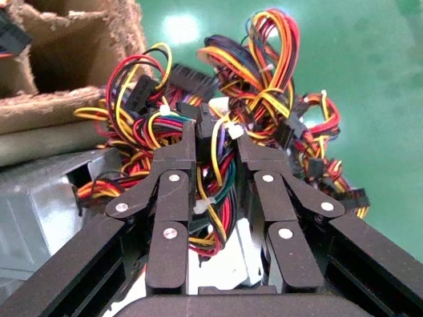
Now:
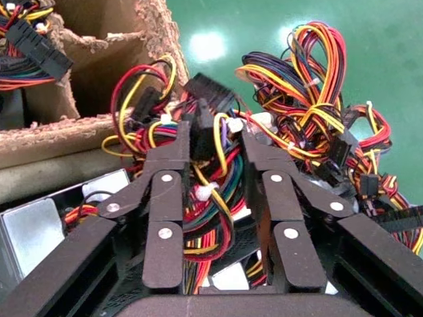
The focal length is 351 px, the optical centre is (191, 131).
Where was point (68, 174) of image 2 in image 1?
[25, 150]
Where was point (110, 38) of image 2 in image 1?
[71, 16]
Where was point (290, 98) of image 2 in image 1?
[247, 84]
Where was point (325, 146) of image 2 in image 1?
[272, 129]
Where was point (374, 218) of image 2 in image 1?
hidden
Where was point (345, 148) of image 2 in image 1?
[289, 132]
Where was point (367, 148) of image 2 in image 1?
[317, 134]
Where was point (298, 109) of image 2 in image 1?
[251, 93]
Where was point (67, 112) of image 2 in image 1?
[25, 88]
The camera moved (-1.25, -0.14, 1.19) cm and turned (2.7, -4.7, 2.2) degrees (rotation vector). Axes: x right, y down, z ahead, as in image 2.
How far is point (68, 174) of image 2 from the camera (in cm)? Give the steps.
In image 1: (25, 150)
Lens distortion: small
Without the rotation = (25, 150) rotated by (-2.7, 4.7, -2.2) degrees = (60, 171)
Shift in x = 60 − 68 = -8 px, too small to triangulate
Depth ≈ 29.1 cm
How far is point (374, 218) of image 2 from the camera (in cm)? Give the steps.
In image 1: hidden, so can't triangulate
Depth ≈ 31.9 cm
